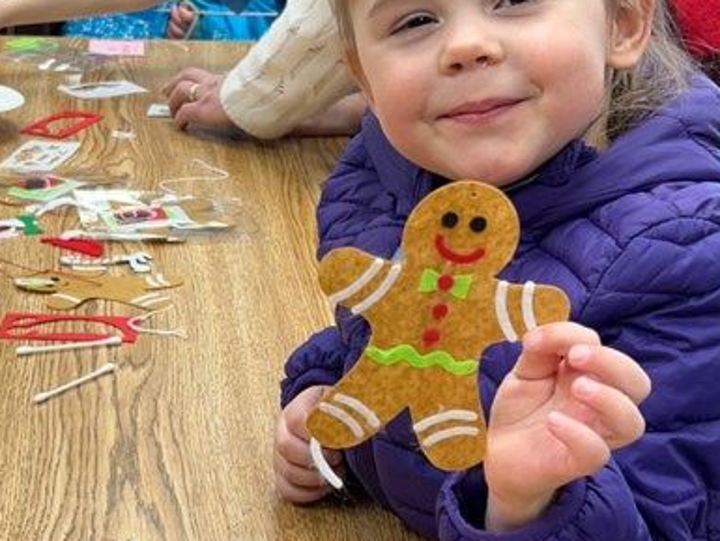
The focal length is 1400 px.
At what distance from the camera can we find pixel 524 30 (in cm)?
91

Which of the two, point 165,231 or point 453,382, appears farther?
point 165,231

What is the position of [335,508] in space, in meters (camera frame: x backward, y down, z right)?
(-1.02, 0.17, -0.02)

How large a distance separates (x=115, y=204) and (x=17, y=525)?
0.73 meters

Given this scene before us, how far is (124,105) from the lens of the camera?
210 cm

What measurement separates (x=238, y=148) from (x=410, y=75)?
1.02 m

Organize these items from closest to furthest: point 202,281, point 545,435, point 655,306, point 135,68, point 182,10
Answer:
point 545,435 → point 655,306 → point 202,281 → point 135,68 → point 182,10

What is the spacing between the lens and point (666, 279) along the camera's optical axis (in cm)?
91

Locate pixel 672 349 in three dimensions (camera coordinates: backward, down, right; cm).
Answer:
(-90, 5, 20)

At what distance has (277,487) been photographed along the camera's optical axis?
104 centimetres

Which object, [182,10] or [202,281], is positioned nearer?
[202,281]

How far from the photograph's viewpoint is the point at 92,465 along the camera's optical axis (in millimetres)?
1059

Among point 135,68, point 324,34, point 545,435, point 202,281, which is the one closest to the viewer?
point 545,435

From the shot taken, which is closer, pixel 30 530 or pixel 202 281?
pixel 30 530

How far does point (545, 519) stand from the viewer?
800mm

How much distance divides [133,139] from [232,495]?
3.26ft

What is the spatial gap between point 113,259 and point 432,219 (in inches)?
29.1

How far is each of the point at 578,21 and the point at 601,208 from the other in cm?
13

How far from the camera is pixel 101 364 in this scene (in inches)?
48.6

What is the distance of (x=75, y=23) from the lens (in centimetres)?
285

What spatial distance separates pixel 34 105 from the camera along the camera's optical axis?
2.07 metres

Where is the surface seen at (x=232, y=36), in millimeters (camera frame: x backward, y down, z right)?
(-2938, -491, -268)

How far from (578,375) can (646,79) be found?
0.38 m
